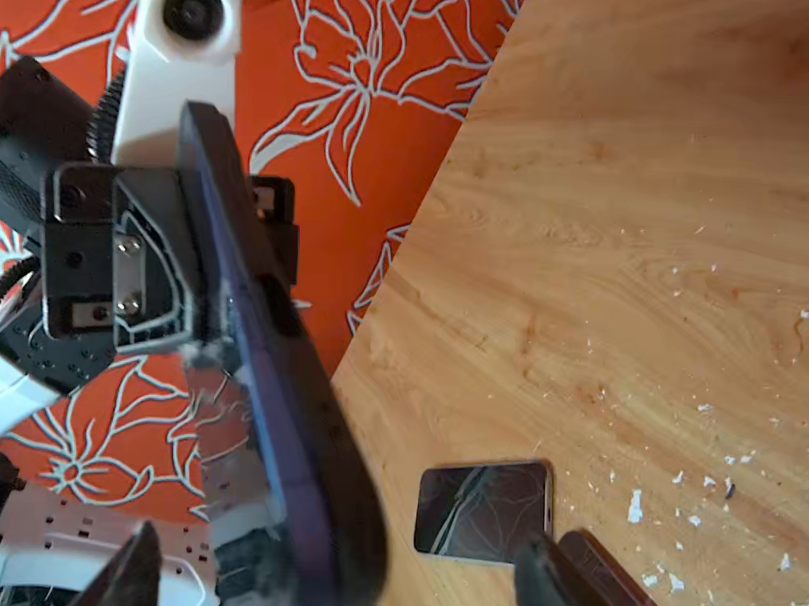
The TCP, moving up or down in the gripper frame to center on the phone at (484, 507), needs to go 29 cm down.
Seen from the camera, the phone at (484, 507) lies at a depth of 45 cm.
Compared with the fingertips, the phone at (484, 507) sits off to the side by 13 cm to the right.
